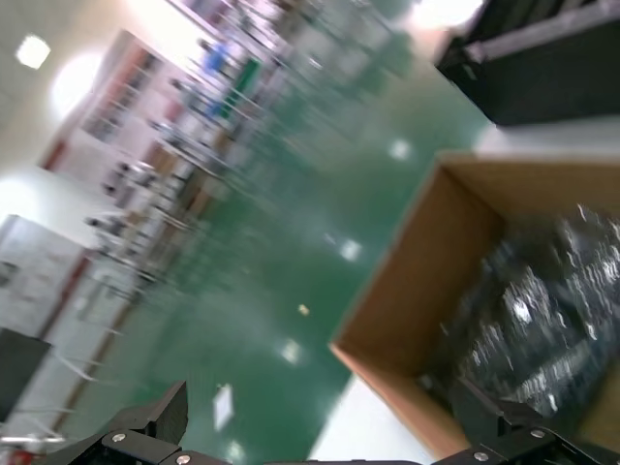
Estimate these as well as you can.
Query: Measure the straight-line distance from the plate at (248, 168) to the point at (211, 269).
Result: No plate in view, so I can't say.
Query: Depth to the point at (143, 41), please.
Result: 5.95 m
